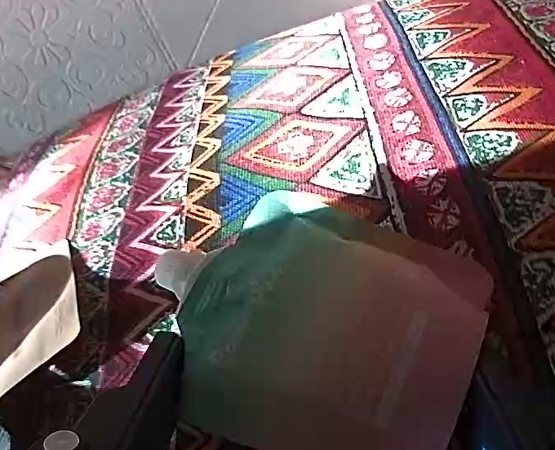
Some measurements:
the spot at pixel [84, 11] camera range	31.4cm
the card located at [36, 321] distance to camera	16.5cm
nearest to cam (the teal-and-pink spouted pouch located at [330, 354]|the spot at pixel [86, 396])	The teal-and-pink spouted pouch located at [330, 354]
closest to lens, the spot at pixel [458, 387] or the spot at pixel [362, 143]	The spot at pixel [458, 387]
